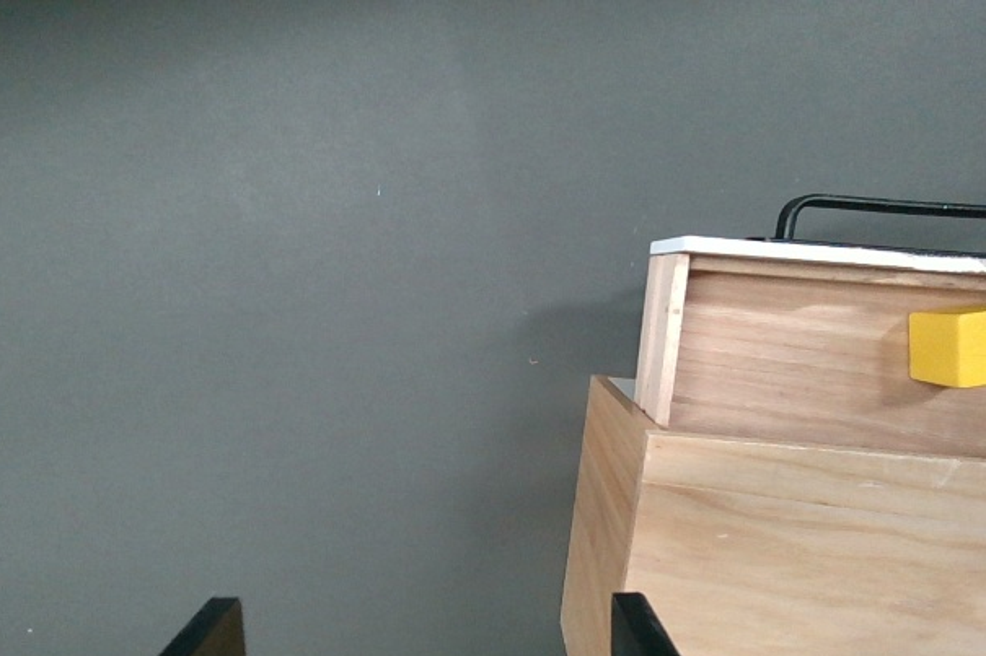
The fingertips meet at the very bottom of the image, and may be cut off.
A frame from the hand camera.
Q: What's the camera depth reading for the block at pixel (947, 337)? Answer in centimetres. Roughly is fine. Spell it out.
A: Forty-two centimetres
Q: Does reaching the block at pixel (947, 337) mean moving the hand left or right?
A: Right
